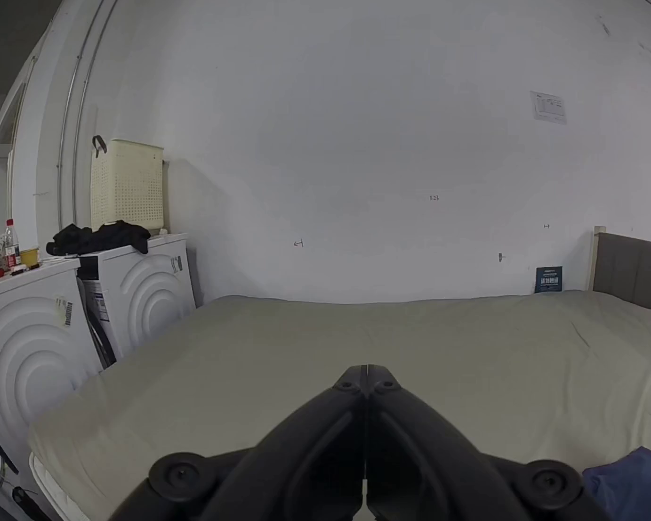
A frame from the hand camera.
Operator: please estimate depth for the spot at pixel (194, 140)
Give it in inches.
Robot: The distance from the camera to the spot at pixel (194, 140) is 51.3 in.
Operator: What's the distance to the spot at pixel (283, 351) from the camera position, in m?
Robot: The spot at pixel (283, 351) is at a depth of 0.779 m.
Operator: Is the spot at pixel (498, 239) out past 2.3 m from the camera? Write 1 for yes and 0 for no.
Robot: 0
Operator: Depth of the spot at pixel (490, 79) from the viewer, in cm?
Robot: The range from the camera to the spot at pixel (490, 79) is 92.5 cm.
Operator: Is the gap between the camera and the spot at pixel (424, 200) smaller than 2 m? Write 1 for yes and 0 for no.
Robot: 1
